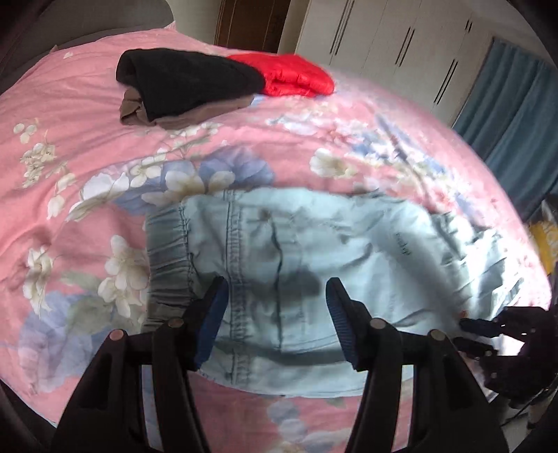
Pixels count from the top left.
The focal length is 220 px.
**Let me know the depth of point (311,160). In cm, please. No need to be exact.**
Maybe 29 cm.

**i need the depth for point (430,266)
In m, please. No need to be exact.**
Depth: 0.20 m.

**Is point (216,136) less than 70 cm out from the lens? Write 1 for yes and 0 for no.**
1

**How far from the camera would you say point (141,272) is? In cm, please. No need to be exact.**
Estimated at 14 cm.

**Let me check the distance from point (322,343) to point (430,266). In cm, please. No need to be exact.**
It's about 17 cm.

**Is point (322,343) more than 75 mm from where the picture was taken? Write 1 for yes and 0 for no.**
1

